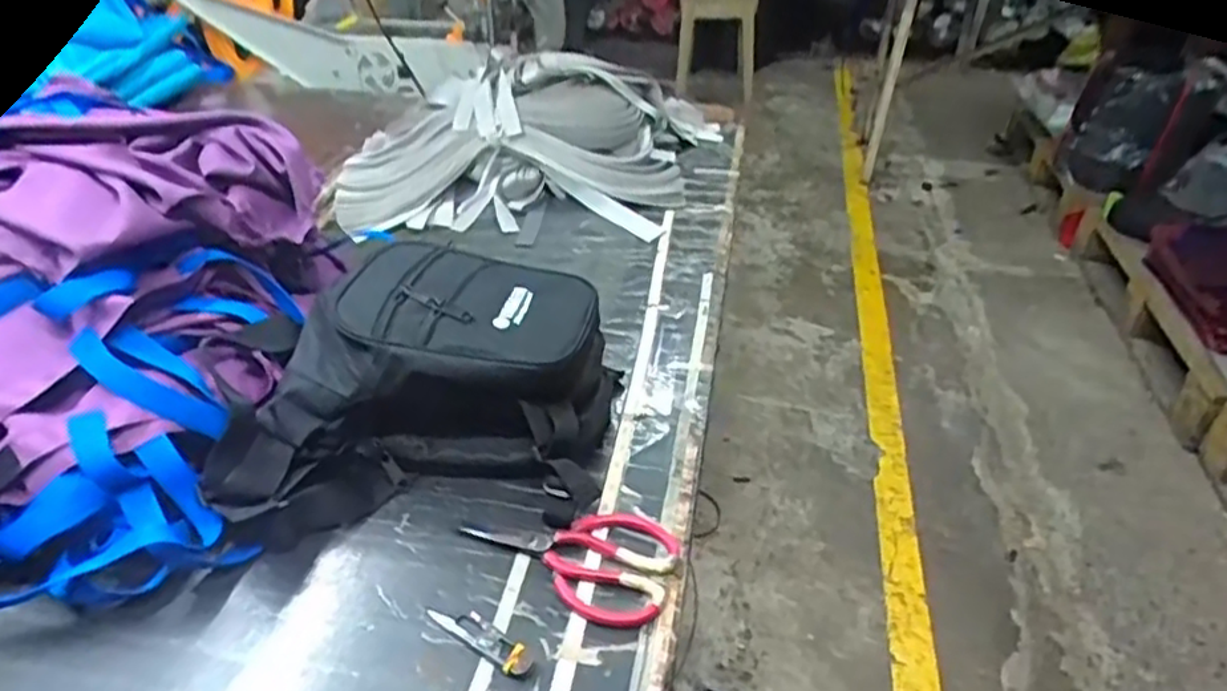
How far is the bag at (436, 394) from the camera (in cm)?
71.1
